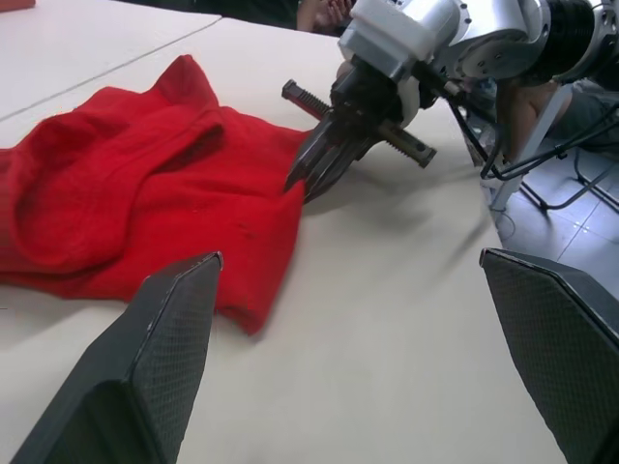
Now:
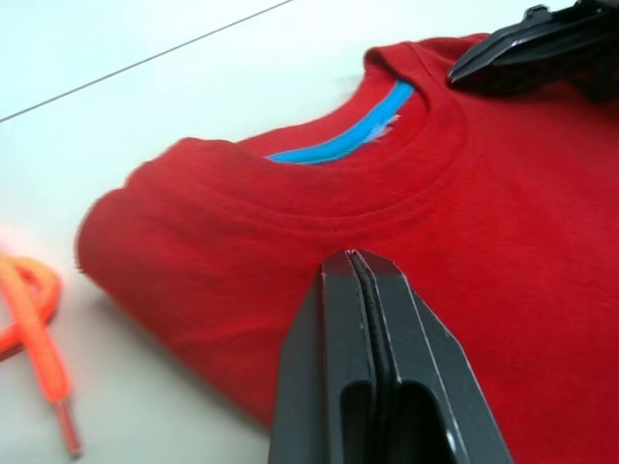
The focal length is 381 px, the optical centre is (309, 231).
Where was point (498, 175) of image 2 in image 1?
[234, 175]
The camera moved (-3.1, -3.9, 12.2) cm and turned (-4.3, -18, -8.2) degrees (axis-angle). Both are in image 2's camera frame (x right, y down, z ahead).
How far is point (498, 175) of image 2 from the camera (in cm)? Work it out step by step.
Match in image 1: (234, 175)
Lens distortion: small
Corrected for the turn = (234, 175) rotated by (4.3, 18, 8.2) degrees = (365, 144)
Parallax in x = 365 − 498 = -133 px
Pixels from centre = 365 − 309 = 56 px
Depth = (focal length × move right − pixels from centre × move ahead) ÷ parallax = (381 × (-3.1) − 56 × 12.2) ÷ (-133) = (-1181.1 − 683.2) ÷ (-133) = -1864.3 ÷ (-133) = 14.0 cm
